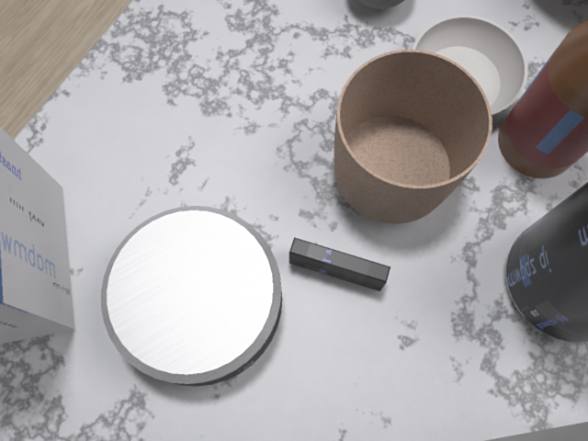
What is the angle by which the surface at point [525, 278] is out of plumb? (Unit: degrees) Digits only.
0
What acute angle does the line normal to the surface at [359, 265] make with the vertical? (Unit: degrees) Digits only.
0
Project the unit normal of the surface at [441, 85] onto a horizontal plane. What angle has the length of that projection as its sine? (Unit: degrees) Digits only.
88
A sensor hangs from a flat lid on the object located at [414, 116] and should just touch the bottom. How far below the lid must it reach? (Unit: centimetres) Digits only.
5.9
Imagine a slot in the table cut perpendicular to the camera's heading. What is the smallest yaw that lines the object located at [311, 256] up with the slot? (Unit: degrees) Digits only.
18
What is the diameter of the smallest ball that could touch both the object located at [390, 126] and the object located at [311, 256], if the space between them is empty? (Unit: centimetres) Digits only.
2.7
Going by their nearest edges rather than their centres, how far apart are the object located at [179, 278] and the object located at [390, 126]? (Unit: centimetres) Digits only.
5.1
